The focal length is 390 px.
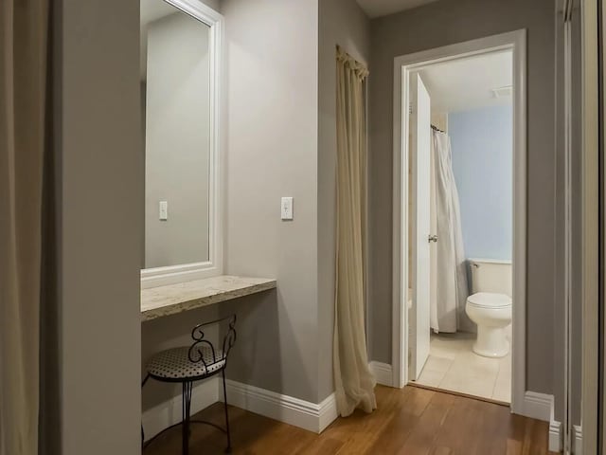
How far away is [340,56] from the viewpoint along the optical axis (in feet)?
7.97

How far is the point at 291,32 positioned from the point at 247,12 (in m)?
0.39

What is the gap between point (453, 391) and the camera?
2.72 metres

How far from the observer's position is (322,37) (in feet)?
7.27

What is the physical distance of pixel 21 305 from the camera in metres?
0.95

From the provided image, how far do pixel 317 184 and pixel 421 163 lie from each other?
48.1 inches

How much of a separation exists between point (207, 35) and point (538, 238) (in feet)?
7.91

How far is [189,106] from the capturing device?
238cm

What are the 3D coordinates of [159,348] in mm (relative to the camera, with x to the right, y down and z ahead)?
(-797, 671, 2162)

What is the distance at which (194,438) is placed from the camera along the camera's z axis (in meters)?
2.13

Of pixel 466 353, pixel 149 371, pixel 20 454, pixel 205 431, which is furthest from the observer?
pixel 466 353

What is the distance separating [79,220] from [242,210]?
4.73ft

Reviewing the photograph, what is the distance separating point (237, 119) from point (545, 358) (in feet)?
7.88

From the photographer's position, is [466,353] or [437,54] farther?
[466,353]

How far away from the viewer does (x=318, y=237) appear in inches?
86.4

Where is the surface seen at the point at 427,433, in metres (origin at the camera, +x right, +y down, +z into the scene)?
(0.69, 1.15, 2.17)

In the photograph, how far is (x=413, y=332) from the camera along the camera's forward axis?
9.63ft

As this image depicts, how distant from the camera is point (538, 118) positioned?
236 centimetres

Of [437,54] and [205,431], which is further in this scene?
[437,54]

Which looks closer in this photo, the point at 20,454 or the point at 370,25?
the point at 20,454

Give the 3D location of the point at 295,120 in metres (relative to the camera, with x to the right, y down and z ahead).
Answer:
(-0.04, -0.62, 2.25)

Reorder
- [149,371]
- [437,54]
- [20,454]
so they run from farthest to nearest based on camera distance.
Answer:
[437,54]
[149,371]
[20,454]

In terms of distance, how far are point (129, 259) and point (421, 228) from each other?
7.75 feet
